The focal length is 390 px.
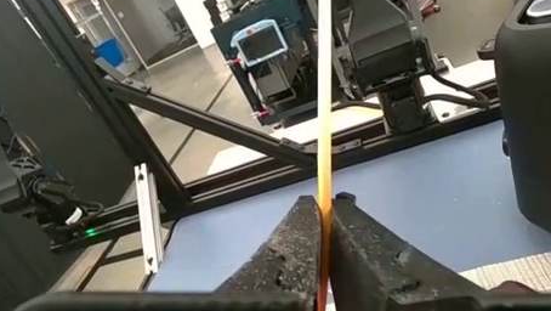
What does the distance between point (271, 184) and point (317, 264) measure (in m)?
0.47

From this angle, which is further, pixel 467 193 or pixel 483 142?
pixel 483 142

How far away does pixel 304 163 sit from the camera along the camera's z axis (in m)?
0.51

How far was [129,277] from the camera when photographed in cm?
218.9

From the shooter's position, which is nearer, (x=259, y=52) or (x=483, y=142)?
(x=483, y=142)

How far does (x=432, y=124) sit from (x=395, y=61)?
91 mm

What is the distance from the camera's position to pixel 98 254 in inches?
101.07

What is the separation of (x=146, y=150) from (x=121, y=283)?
1.88 metres

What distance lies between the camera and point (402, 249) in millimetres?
72

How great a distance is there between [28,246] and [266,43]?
185.8 cm

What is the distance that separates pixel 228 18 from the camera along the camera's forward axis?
98.86 inches

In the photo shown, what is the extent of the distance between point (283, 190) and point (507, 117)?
0.32 metres

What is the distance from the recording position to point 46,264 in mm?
2373

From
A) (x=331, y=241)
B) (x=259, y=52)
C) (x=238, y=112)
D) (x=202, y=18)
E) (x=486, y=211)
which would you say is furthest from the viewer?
(x=202, y=18)

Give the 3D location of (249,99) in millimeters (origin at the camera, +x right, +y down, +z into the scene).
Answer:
(-180, -394, 2728)

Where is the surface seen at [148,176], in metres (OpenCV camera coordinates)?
(-0.177, 0.029, 0.553)

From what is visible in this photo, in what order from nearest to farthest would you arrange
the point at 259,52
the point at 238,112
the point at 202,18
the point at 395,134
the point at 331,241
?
the point at 331,241 → the point at 395,134 → the point at 259,52 → the point at 238,112 → the point at 202,18

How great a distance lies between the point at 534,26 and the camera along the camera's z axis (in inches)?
8.39

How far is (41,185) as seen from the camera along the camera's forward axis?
63.9 centimetres

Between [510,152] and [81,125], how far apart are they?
3093 mm

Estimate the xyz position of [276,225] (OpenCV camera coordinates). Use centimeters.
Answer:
(0.1, 8.3, 47.4)

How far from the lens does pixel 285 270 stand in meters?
0.06
